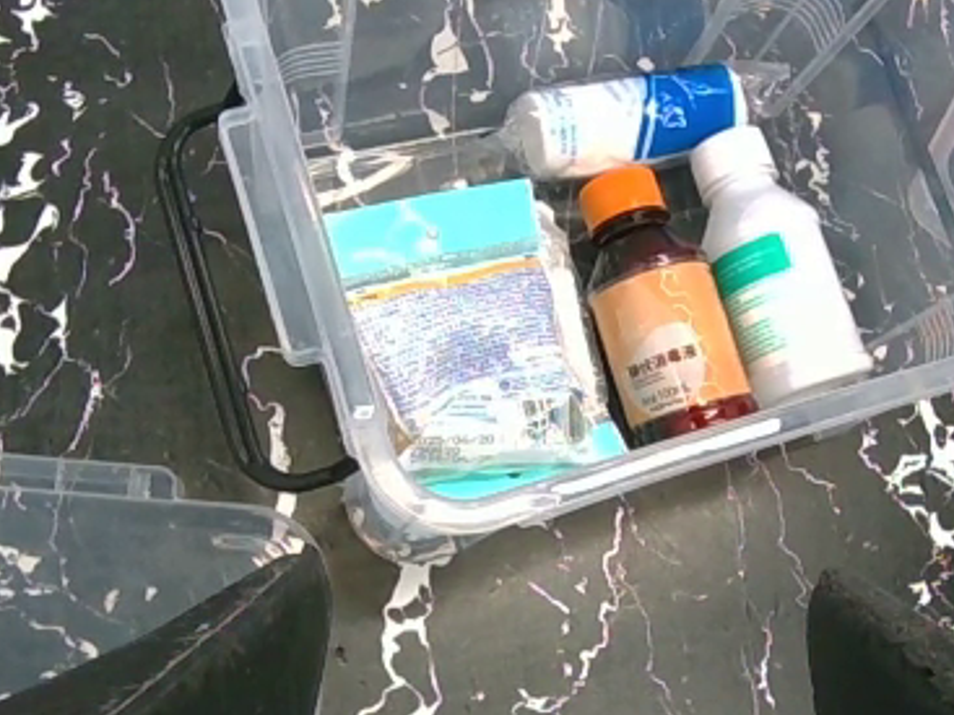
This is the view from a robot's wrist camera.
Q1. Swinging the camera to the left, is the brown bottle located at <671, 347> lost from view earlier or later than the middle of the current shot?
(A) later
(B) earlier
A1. (B)

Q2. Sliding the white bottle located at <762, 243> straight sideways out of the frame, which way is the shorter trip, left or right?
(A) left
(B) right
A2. (B)

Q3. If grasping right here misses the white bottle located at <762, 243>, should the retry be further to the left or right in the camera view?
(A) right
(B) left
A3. (A)

